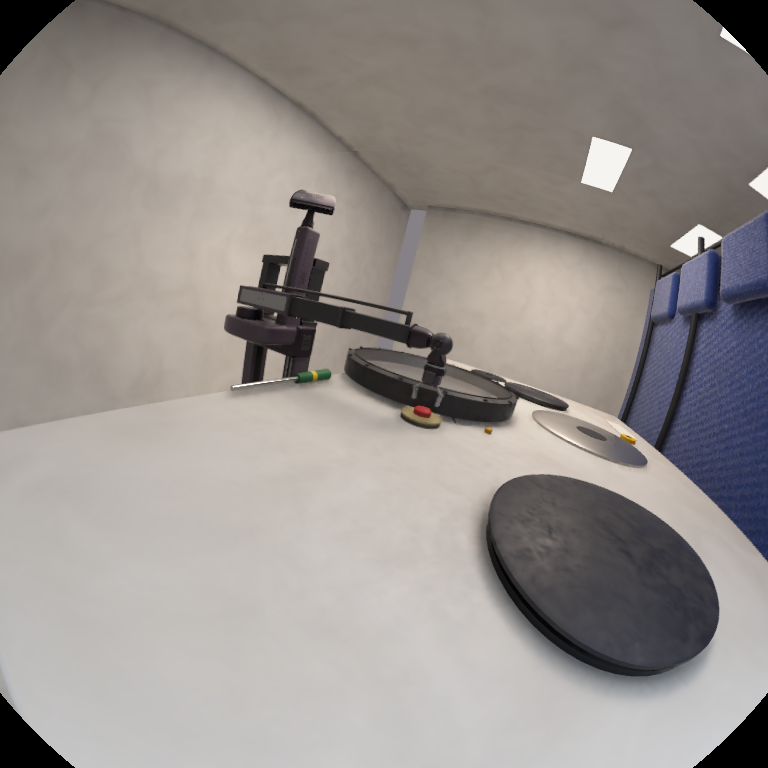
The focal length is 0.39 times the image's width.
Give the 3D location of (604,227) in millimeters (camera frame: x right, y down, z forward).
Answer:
(2841, -2017, 2707)

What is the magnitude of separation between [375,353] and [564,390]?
3287 mm

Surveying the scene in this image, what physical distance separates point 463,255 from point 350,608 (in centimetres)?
458.9

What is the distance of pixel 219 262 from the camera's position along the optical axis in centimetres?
207.9

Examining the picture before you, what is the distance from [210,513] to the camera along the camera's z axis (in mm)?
343

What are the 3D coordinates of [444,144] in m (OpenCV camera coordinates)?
(0.625, -2.473, 2.325)

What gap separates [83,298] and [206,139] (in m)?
1.468

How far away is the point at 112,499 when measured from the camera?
0.274 metres

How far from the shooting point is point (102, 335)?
1.370 meters

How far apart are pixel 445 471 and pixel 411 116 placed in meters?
2.974

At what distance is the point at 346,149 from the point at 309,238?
2.577 m

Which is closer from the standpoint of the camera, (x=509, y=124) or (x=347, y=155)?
(x=509, y=124)

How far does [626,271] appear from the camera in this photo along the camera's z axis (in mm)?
3034

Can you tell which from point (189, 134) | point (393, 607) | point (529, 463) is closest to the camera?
point (393, 607)

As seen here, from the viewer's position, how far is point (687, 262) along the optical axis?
143.4 cm

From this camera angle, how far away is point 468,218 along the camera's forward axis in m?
3.974

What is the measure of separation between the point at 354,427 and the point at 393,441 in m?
0.111

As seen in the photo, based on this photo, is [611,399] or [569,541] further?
[611,399]

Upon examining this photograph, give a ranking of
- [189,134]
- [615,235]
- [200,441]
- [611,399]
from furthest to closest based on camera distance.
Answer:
[611,399] → [615,235] → [189,134] → [200,441]

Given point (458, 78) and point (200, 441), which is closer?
point (200, 441)

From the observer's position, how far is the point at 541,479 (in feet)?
2.011

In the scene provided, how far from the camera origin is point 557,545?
37.6cm

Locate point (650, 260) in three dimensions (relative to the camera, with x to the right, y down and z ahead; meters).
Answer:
(3.855, -1.787, 2.796)
